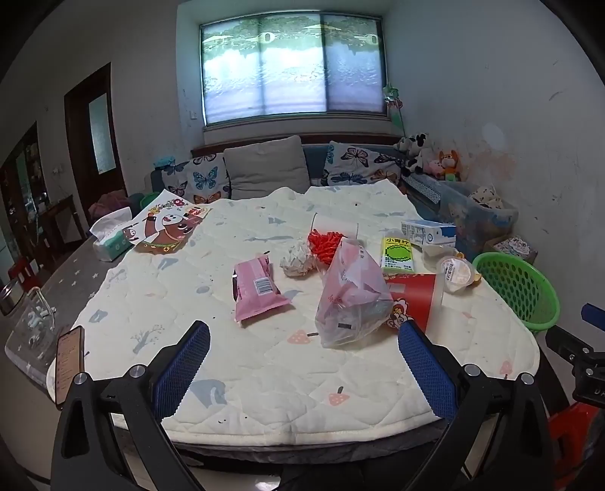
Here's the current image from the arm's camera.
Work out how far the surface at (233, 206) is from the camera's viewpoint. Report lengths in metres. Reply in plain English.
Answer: The depth of the surface at (233, 206) is 0.679 metres.
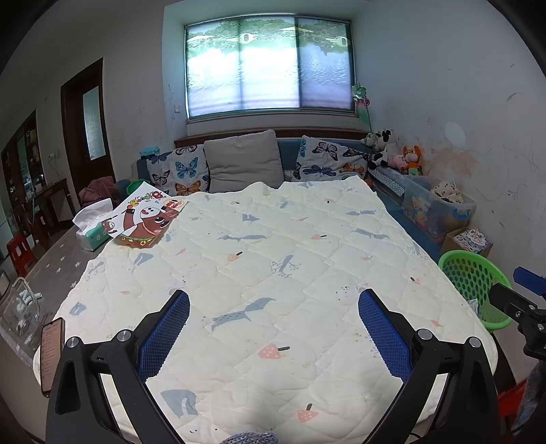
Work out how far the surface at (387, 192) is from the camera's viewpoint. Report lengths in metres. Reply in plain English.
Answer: The depth of the surface at (387, 192) is 1.397 metres.
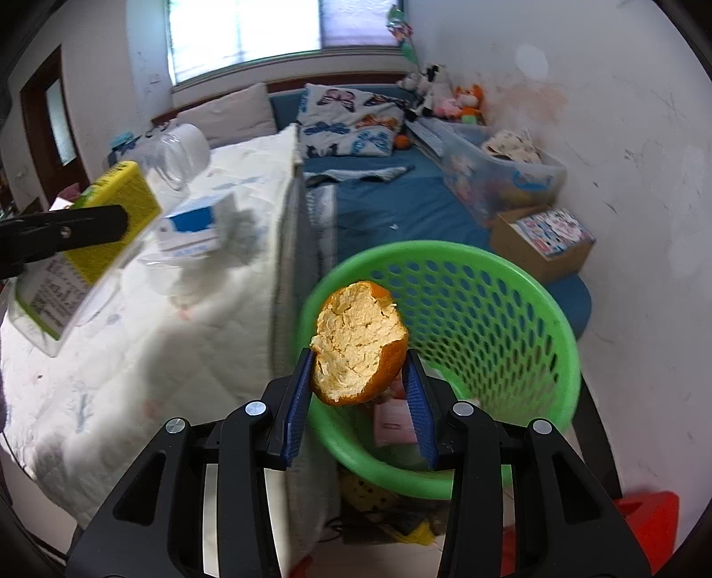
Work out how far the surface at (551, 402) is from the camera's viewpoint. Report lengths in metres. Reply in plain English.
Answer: The depth of the surface at (551, 402) is 0.186 metres.
